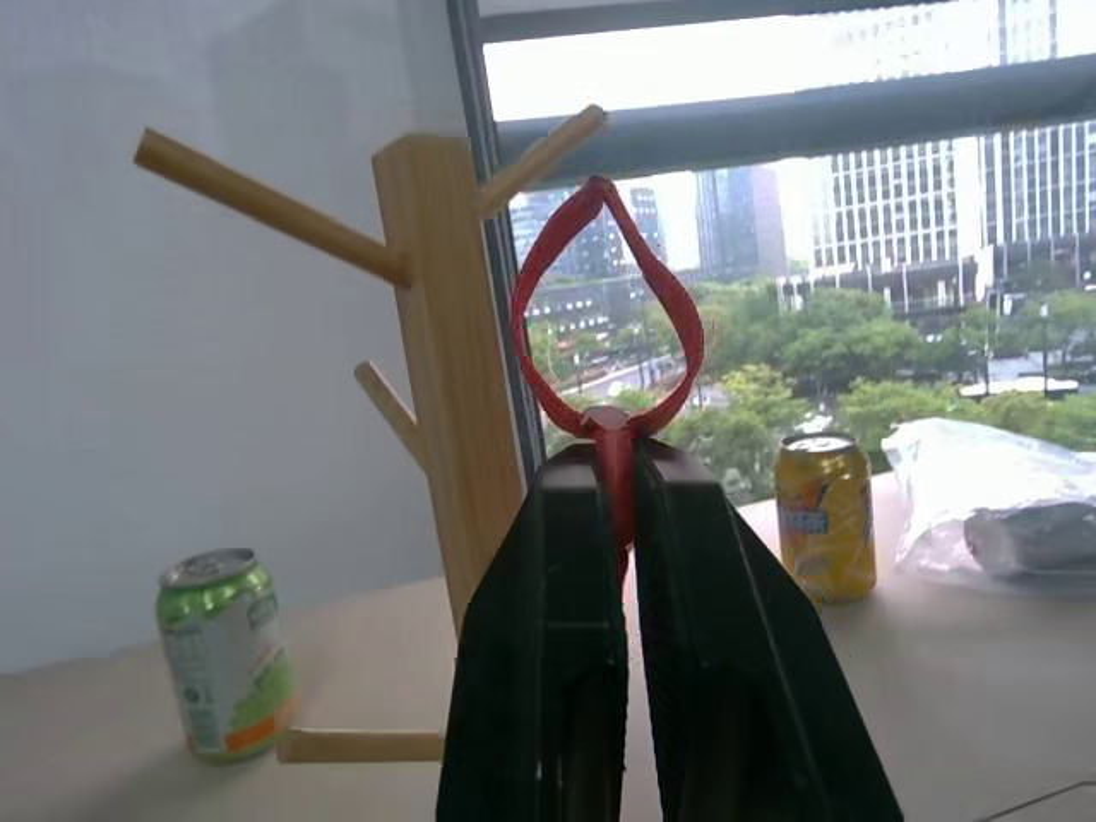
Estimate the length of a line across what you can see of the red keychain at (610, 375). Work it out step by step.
Physical size ≈ 2.9 cm
Edge pixels: (543, 408), (703, 331)
Size in pixels = √((703 − 543)² + (408 − 331)²) = 178 px
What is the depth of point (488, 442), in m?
0.19
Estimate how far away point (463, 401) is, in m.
0.19
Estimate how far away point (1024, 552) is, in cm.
45.4
